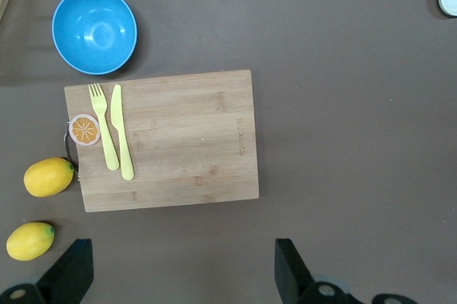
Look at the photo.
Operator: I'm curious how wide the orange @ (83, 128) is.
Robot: Just about 2.2 inches.
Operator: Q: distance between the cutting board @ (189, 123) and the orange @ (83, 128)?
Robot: Straight line: 7.5 inches.
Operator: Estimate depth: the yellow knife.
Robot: Looks like 21.6 inches.
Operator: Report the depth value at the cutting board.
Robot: Its depth is about 21.8 inches.
